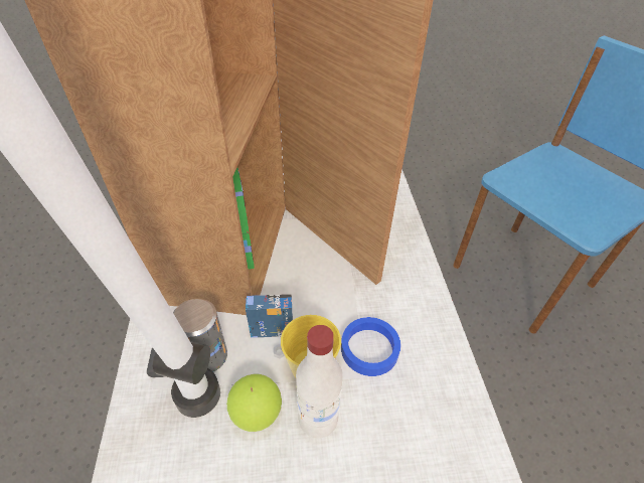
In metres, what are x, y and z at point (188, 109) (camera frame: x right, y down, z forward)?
(-0.150, -0.149, 0.486)

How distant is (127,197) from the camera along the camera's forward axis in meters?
0.601

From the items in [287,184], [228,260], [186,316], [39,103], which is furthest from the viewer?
[287,184]

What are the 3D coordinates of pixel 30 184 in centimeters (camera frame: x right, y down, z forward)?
(-20.1, -3.9, 29.8)

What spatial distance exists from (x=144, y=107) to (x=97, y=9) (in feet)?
0.339

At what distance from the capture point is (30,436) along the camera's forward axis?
131.7cm

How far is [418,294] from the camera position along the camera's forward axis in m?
0.817

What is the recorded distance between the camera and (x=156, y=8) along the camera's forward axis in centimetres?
41.2

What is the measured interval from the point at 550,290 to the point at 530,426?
0.598 meters

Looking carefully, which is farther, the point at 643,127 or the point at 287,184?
the point at 643,127

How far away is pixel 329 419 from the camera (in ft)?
1.940

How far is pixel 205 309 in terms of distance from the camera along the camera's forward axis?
0.637 meters

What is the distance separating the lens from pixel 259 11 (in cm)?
67.1

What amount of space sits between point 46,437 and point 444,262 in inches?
60.50

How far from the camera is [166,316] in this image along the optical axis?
479 mm

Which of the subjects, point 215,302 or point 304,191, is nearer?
point 215,302

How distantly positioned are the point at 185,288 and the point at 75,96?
35.2 cm
